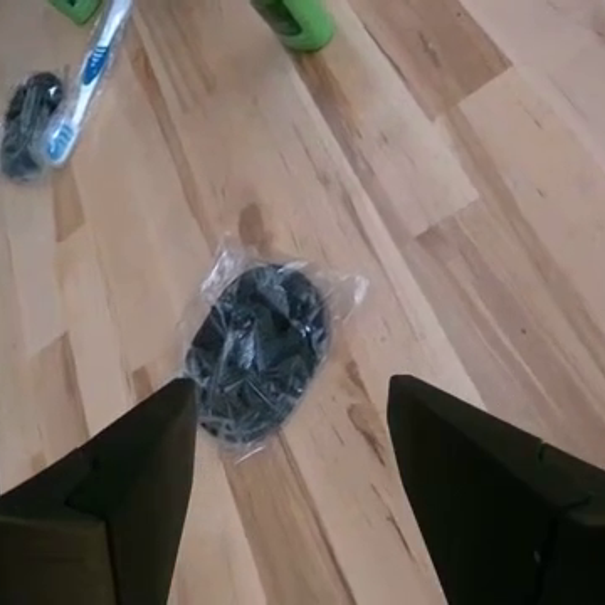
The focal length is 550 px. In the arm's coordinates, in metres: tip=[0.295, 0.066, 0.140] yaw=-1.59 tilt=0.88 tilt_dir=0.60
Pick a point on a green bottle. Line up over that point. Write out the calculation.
Green bottle: pixel (315, 24)
Where the gripper would land: (480, 438)
Error right in the picture: about -0.052 m
Error up in the picture: about 0.225 m
Picture right, in the arm's axes = (cos(yaw), sin(yaw)) = (cos(-1.59), sin(-1.59)) = (-0.019, -1.000)
Picture up, in the arm's axes = (-sin(yaw), cos(yaw)) = (1.000, -0.019)
Move = error right * picture right + error up * picture up = -0.052 * (-0.019, -1.000) + 0.225 * (1.000, -0.019) = (0.226, 0.048) m
New position = tip + move = (0.295, 0.066) + (0.226, 0.048) = (0.521, 0.114) m
Length of the move = sqrt(0.226^2 + 0.048^2) = 0.231 m
Already lined up (within 0.02 m)? 0.231 >= 0.02, so no
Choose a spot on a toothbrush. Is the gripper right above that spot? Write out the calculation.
Toothbrush: pixel (64, 128)
Where the gripper would land: (480, 438)
Error right in the picture: about -0.265 m
Error up in the picture: about 0.240 m
Picture right, in the arm's axes = (cos(yaw), sin(yaw)) = (cos(-1.59), sin(-1.59)) = (-0.019, -1.000)
Picture up, in the arm's axes = (-sin(yaw), cos(yaw)) = (1.000, -0.019)
Move = error right * picture right + error up * picture up = -0.265 * (-0.019, -1.000) + 0.240 * (1.000, -0.019) = (0.245, 0.260) m
New position = tip + move = (0.295, 0.066) + (0.245, 0.260) = (0.540, 0.326) m
Length of the move = sqrt(0.245^2 + 0.260^2) = 0.357 m
Lined up (within 0.02 m)? 0.357 >= 0.02, so no
